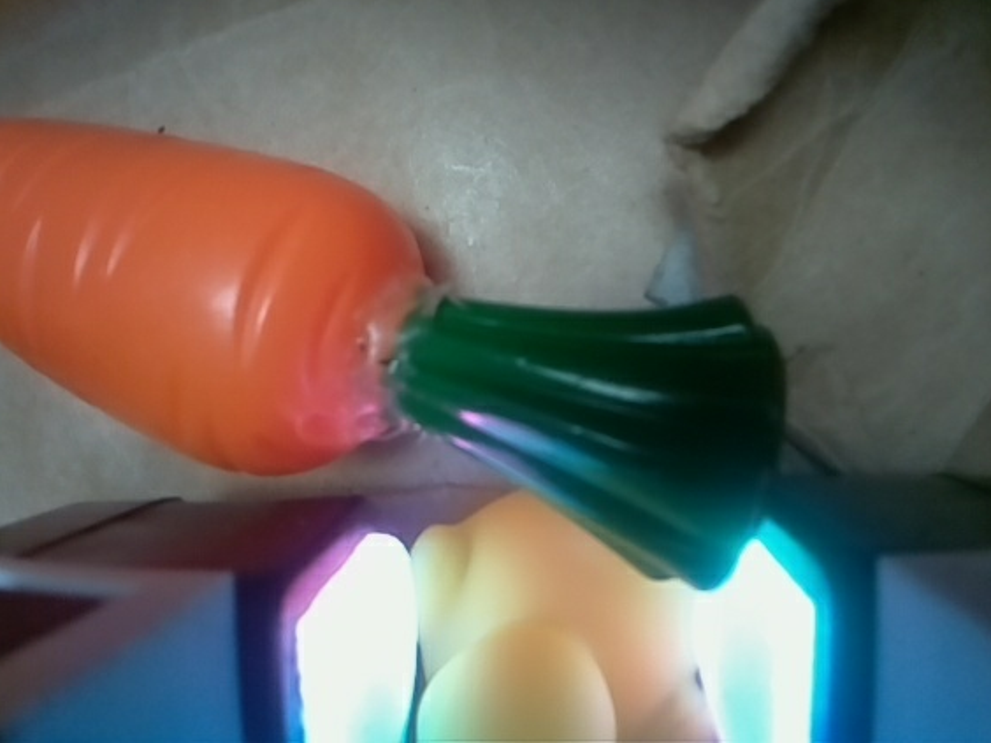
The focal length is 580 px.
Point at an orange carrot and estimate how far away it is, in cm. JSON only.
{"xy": [218, 294], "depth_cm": 4.9}
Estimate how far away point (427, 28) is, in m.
0.07
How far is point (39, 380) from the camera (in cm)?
7.4
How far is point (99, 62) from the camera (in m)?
0.07
